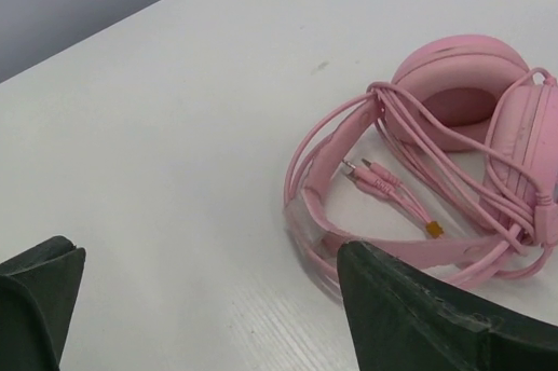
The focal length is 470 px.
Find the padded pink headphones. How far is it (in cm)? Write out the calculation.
Pixel: (462, 101)
Edges: (431, 266), (441, 39)
Size in pixels = √((441 − 431)² + (266 − 39)²) = 227 px
True size ≈ 16.7 cm
Distance = focal length × true size / size in pixels = 470 × 16.7 / 227 = 34.6 cm
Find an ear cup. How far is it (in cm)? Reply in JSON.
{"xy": [459, 72], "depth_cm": 33.1}
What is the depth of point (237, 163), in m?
0.445
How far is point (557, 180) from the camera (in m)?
0.284
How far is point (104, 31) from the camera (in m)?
0.629
